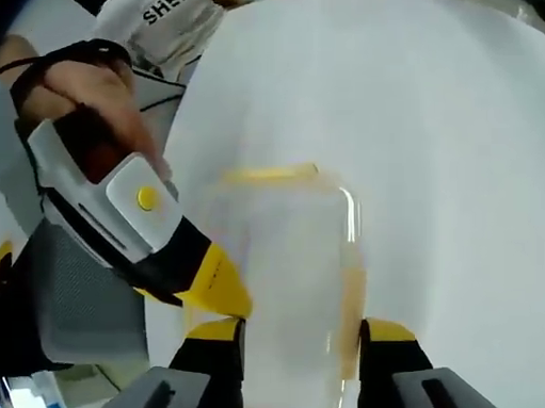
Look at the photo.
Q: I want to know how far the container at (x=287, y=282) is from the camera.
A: 19.2 cm.
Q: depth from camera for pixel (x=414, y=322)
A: 14.2 cm.
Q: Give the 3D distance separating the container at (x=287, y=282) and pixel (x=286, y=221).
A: 5.6 cm.
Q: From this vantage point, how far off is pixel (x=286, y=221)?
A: 20.7 cm.
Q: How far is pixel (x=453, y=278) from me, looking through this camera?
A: 13.8 cm.
